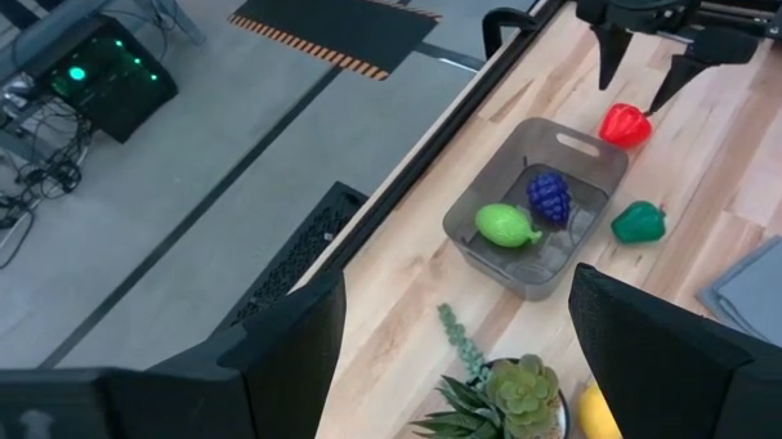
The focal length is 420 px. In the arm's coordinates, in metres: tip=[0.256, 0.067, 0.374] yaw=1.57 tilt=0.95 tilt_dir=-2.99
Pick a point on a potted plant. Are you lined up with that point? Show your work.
Potted plant: pixel (508, 404)
Spot straight below the gripper: (503, 427)
Gap right in the picture ≈ 0.006 m
Gap up in the picture ≈ 0.018 m
Picture right, in the arm's axes = (cos(yaw), sin(yaw)) = (cos(1.57), sin(1.57)) = (0.001, 1.000)
Picture up, in the arm's axes = (-sin(yaw), cos(yaw)) = (-1.000, 0.001)
Move = gap right × picture right + gap up × picture up = 0.006 × (0.001, 1.000) + 0.018 × (-1.000, 0.001) = (-0.018, 0.006) m
New position = tip + move = (0.256, 0.067) + (-0.018, 0.006) = (0.238, 0.073) m
Distance to move = √((-0.018)² + 0.006²) = 0.019 m
Lined up (within 0.02 m)? 0.019 < 0.02, so yes
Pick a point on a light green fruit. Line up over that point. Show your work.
Light green fruit: pixel (503, 222)
Spot straight below the gripper: (503, 427)
Gap right in the picture ≈ 0.022 m
Gap up in the picture ≈ 0.221 m
Picture right, in the arm's axes = (cos(yaw), sin(yaw)) = (cos(1.57), sin(1.57)) = (0.001, 1.000)
Picture up, in the arm's axes = (-sin(yaw), cos(yaw)) = (-1.000, 0.001)
Move = gap right × picture right + gap up × picture up = 0.022 × (0.001, 1.000) + 0.221 × (-1.000, 0.001) = (-0.221, 0.022) m
New position = tip + move = (0.256, 0.067) + (-0.221, 0.022) = (0.035, 0.089) m
Distance to move = √((-0.221)² + 0.022²) = 0.222 m
Lined up already (within 0.02 m)? 0.222 ≥ 0.02, so no
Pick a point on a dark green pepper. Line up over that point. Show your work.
Dark green pepper: pixel (637, 224)
Spot straight below the gripper: (503, 427)
Gap right in the picture ≈ 0.168 m
Gap up in the picture ≈ 0.201 m
Picture right, in the arm's axes = (cos(yaw), sin(yaw)) = (cos(1.57), sin(1.57)) = (0.001, 1.000)
Picture up, in the arm's axes = (-sin(yaw), cos(yaw)) = (-1.000, 0.001)
Move = gap right × picture right + gap up × picture up = 0.168 × (0.001, 1.000) + 0.201 × (-1.000, 0.001) = (-0.201, 0.168) m
New position = tip + move = (0.256, 0.067) + (-0.201, 0.168) = (0.055, 0.235) m
Distance to move = √((-0.201)² + 0.168²) = 0.262 m
Lined up already (within 0.02 m)? 0.262 ≥ 0.02, so no
